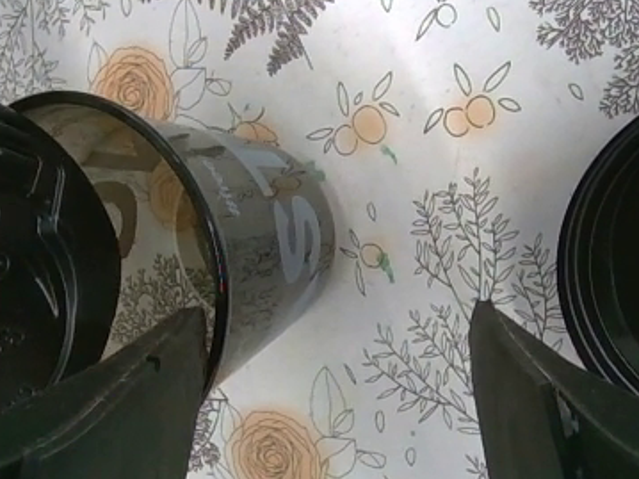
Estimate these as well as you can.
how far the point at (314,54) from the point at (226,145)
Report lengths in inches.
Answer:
Looks like 2.2 inches.
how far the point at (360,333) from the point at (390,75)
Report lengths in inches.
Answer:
Looks like 3.4 inches.
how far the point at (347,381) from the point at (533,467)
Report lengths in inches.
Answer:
Looks like 5.7 inches.
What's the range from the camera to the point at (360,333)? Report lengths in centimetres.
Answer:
Around 24.0 centimetres.
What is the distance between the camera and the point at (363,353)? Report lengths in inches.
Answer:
9.4 inches.
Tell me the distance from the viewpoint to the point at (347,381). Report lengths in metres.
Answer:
Around 0.244 metres.
